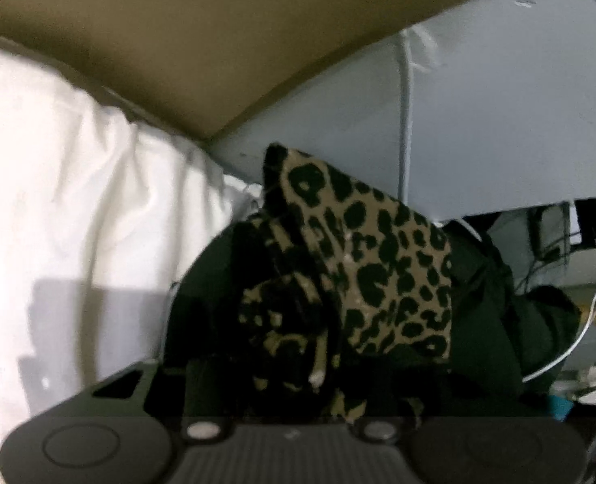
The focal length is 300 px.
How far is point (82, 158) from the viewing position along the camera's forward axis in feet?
0.475

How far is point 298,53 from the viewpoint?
133mm

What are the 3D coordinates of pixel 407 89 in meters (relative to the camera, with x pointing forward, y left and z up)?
(0.158, -0.065, 0.093)

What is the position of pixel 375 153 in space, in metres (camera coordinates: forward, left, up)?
(0.216, -0.058, 0.066)

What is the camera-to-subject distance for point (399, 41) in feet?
0.417

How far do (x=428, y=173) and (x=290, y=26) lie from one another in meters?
0.157

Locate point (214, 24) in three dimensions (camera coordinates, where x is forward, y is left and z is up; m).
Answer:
(0.124, 0.042, 0.114)

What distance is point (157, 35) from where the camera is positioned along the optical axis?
0.438ft

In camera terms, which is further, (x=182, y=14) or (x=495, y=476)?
(x=182, y=14)

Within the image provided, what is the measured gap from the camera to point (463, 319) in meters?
0.301

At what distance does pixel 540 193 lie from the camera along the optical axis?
20.7 centimetres

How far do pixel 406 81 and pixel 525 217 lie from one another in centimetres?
46.2

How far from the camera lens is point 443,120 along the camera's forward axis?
0.174m

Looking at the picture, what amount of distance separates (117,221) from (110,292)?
0.042 m

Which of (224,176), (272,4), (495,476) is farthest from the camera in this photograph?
(224,176)

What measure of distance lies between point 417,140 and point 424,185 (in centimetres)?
5.2

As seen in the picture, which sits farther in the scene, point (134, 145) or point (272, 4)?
point (134, 145)

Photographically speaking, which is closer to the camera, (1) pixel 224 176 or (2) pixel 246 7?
(2) pixel 246 7

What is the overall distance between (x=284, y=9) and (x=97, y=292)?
17.5 cm

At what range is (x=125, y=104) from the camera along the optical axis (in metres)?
0.175

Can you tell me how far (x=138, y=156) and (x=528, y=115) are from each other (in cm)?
25.6

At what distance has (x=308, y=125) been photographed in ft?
0.640

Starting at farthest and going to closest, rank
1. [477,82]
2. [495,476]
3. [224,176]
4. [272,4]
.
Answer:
[224,176] → [477,82] → [272,4] → [495,476]
